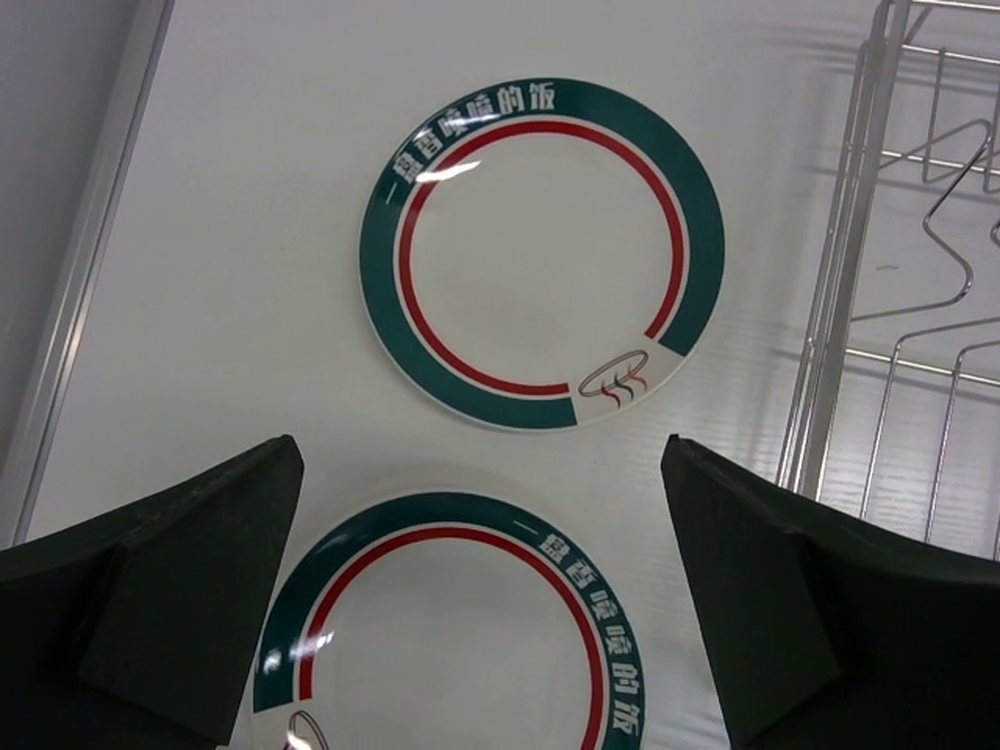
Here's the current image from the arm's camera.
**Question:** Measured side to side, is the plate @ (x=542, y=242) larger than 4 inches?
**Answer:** yes

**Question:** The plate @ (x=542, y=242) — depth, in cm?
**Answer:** The camera sees the plate @ (x=542, y=242) at a depth of 34.9 centimetres.

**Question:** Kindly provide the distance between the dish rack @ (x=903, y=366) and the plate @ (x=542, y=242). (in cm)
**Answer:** Between the dish rack @ (x=903, y=366) and the plate @ (x=542, y=242), the distance is 20.4 centimetres.

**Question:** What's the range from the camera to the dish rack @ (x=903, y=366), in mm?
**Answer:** The dish rack @ (x=903, y=366) is at a depth of 320 millimetres.

